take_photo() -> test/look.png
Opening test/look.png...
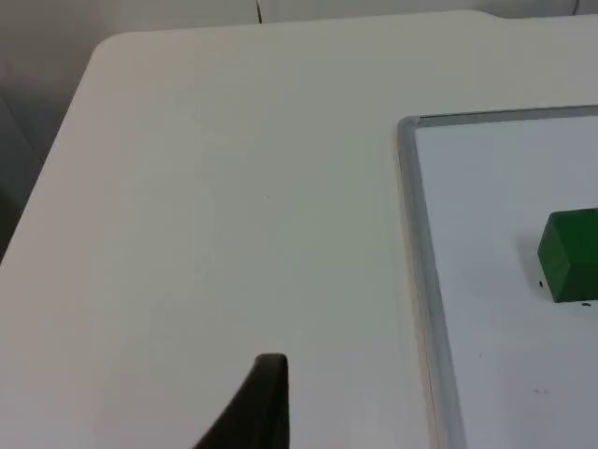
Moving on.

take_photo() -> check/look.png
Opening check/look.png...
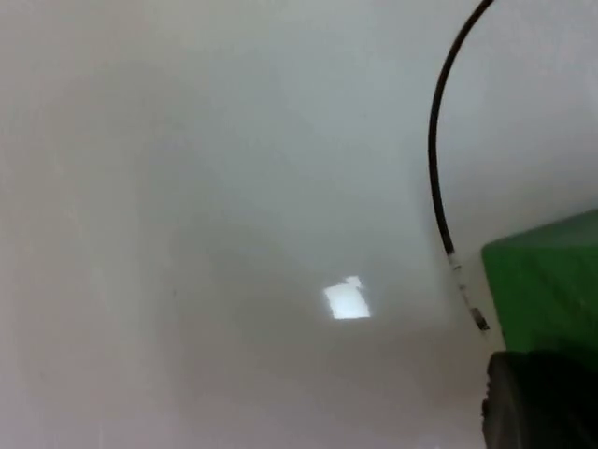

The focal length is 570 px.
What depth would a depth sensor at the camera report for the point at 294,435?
roughly 0.134m
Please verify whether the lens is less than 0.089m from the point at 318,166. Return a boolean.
false
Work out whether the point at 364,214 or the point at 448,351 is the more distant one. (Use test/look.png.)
the point at 364,214
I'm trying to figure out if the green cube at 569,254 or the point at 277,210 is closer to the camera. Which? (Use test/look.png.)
the green cube at 569,254
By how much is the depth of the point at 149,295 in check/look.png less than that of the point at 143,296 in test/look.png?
0.342m
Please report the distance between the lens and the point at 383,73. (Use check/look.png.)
roughly 0.142m
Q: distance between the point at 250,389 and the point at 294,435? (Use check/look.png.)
roughly 0.015m
